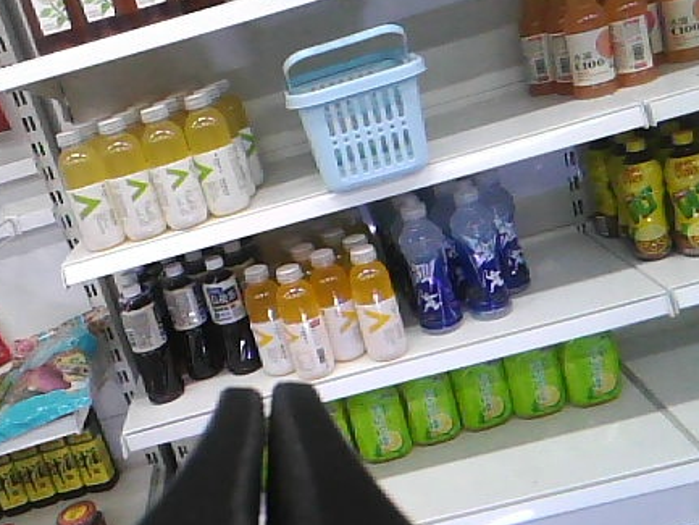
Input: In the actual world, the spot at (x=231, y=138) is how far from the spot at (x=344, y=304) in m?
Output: Roughly 0.31 m in a straight line.
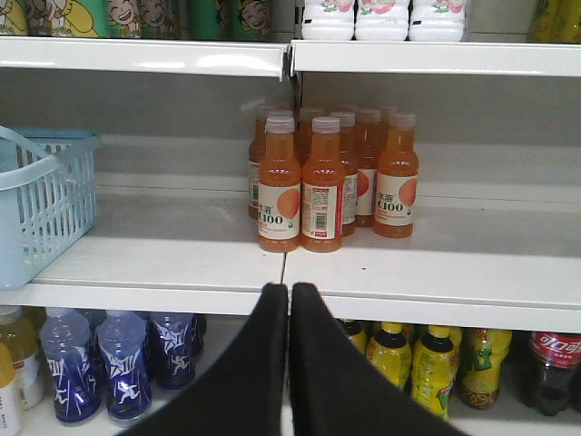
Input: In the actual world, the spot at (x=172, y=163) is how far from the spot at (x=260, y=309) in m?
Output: Roughly 0.81 m in a straight line.
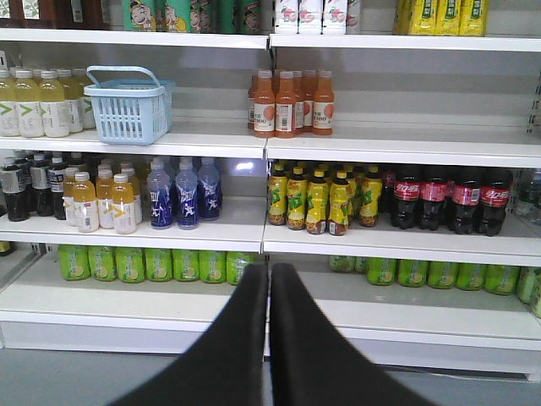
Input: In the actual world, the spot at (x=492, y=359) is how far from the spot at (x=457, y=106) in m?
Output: Roughly 0.82 m in a straight line.
